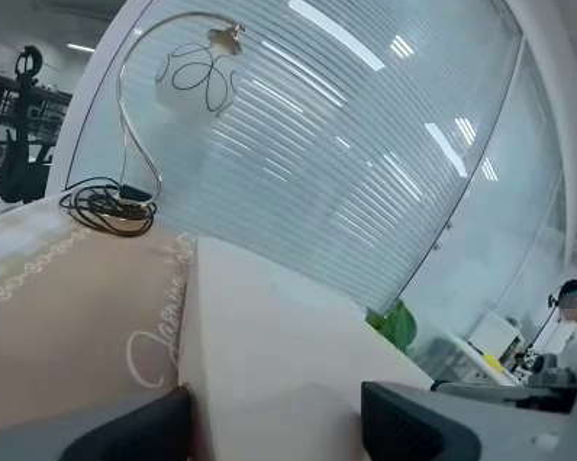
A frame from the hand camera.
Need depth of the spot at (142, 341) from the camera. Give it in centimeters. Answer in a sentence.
The spot at (142, 341) sits about 15.4 cm away.

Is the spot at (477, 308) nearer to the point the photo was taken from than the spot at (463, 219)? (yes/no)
No.

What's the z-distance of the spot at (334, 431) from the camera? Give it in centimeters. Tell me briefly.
About 6.6 cm from the camera.

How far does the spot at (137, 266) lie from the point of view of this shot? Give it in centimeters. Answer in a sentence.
I'd estimate 25.6 cm.

